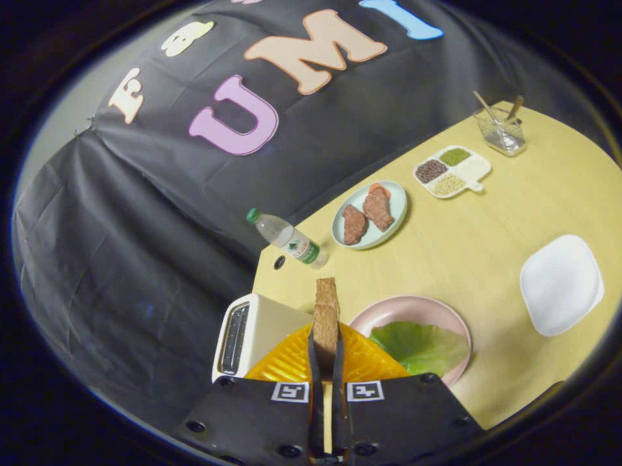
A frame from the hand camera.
> From where this photo was taken, how far away is the pale blue plate seen at (x=396, y=210)?
0.449 metres
> How far off is the pink plate seen at (x=420, y=307) from whoever took this picture?
0.261 metres
> If I'm looking through this camera, how far away is the point at (x=481, y=119)?
0.306 metres
> Can you tell how far the yellow table seen at (x=479, y=246) is from the camera?
0.267 metres
